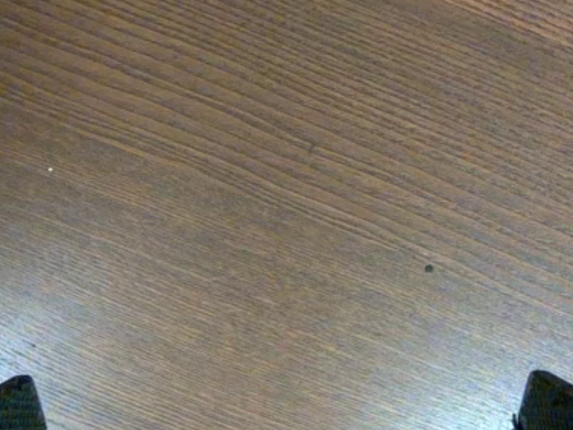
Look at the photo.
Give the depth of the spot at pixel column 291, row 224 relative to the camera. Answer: 22.5 centimetres
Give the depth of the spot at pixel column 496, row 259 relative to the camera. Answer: 22.1 centimetres
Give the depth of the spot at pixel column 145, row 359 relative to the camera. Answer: 24.1 centimetres
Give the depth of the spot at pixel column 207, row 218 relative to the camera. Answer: 22.7 centimetres
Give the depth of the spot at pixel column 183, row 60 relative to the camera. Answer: 21.6 centimetres
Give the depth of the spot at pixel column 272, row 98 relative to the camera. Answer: 21.6 centimetres
